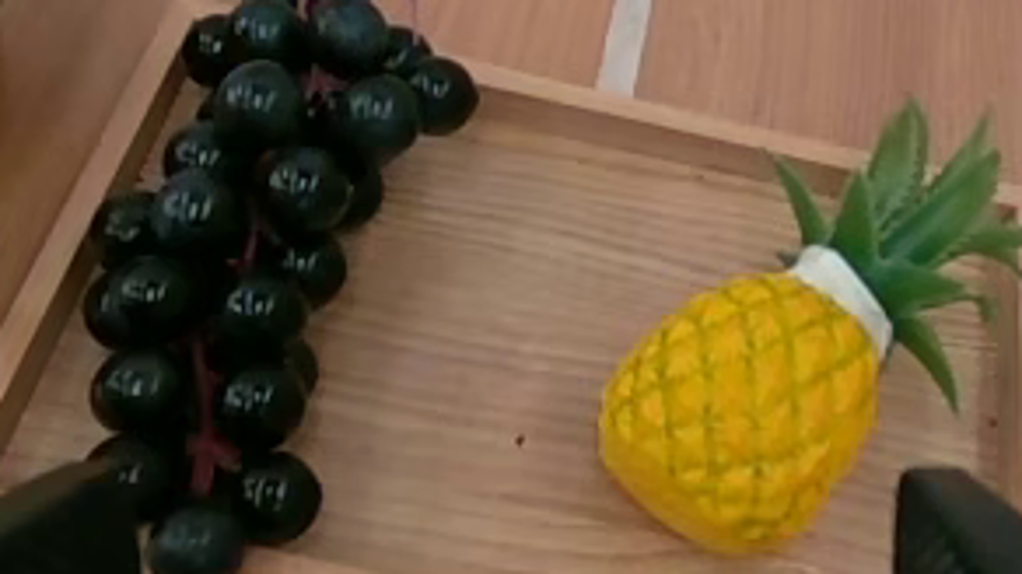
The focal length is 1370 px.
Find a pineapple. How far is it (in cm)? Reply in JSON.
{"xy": [743, 407], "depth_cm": 30.0}
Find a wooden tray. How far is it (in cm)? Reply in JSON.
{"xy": [533, 236], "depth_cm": 38.5}
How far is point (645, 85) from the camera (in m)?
0.436
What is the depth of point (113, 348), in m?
0.328
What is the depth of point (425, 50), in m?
0.362
